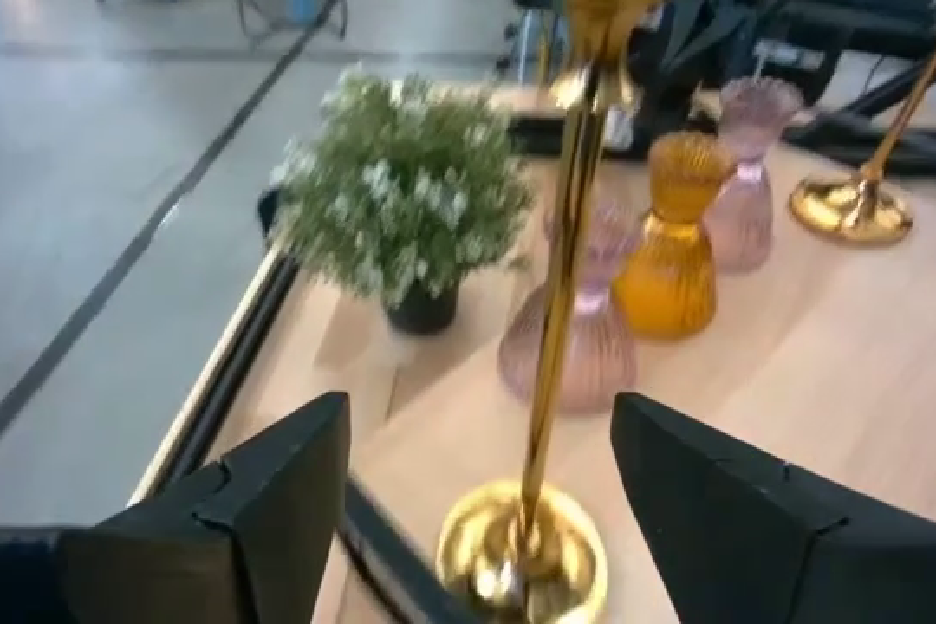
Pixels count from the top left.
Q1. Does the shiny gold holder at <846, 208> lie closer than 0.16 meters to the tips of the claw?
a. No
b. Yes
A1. a.

